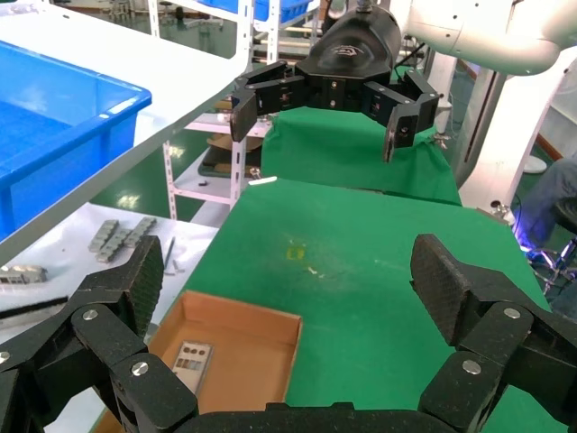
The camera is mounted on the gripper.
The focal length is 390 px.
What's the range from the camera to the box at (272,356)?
The depth is 54.5 cm.

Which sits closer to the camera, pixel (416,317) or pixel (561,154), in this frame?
Closer: pixel (416,317)

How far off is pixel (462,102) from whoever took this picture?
It's about 415.7 cm away.

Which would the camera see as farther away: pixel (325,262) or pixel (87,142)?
The farther one is pixel (325,262).

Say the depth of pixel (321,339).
The depth is 58.8 cm.

